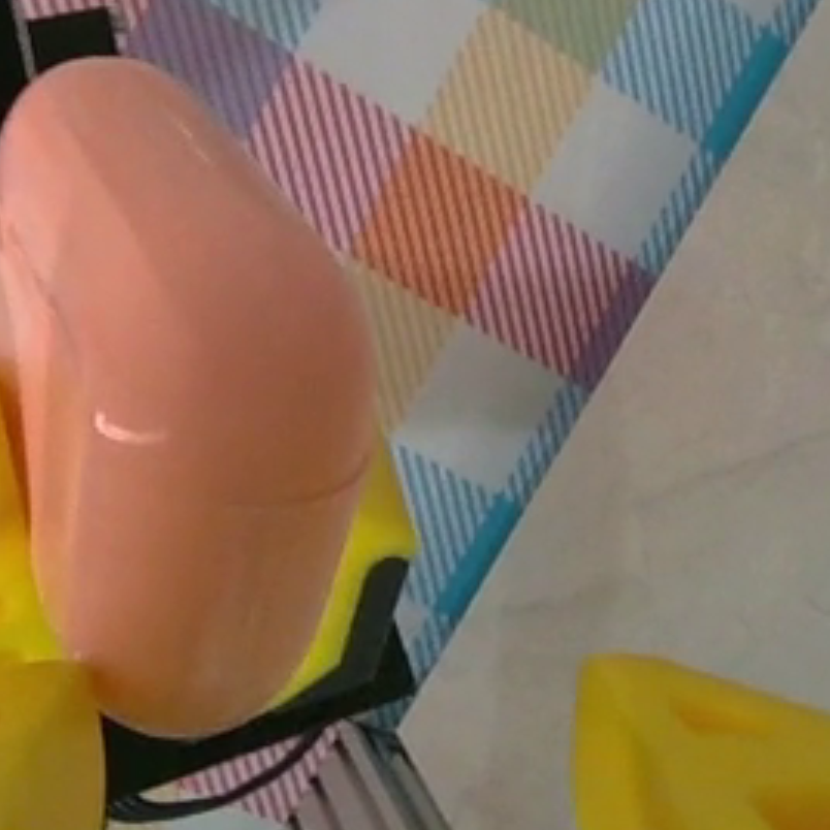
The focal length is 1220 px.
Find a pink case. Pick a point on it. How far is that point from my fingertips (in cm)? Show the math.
Where the fingertips would meet: pixel (333, 720), depth ≈ 9.3 cm
Pink case: pixel (174, 332), depth ≈ 7.8 cm
Ahead = object depth − fingertip depth = 7.8 − 9.3 = -1.5 cm
Right of the fingertips ≈ -1.0 cm
Down from the fingertips ≈ -3.0 cm
Distance = √(ahead² + right² + down²) = √((-1.5)² + (-1.0)² + (-3.0)²) = 3.5 cm
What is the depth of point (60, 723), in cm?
8.1
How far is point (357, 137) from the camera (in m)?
0.727
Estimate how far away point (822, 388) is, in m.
0.568
